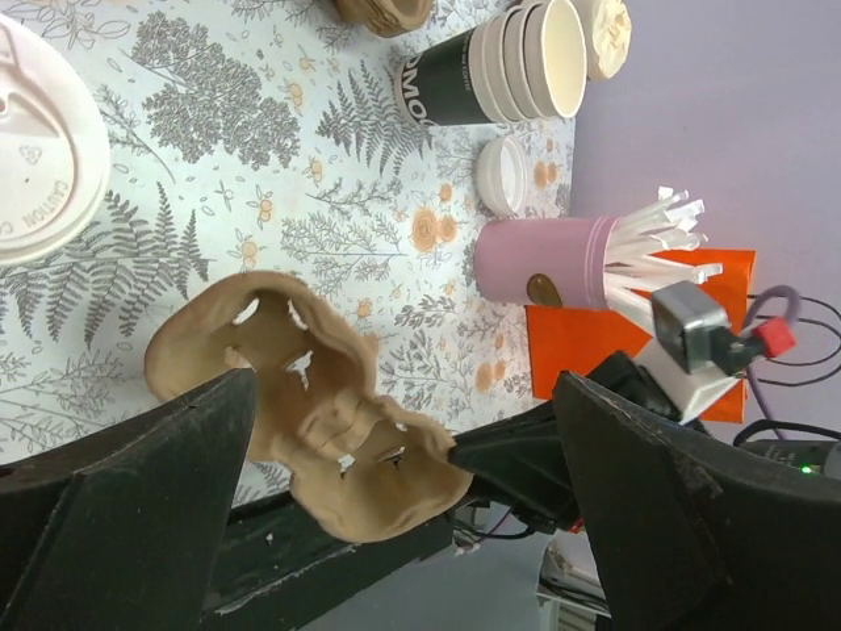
To place the cup at the white lid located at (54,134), the robot would have to move it horizontally to the left in the image.
Pushing the cup to the white lid moves it, in depth from the camera, closer
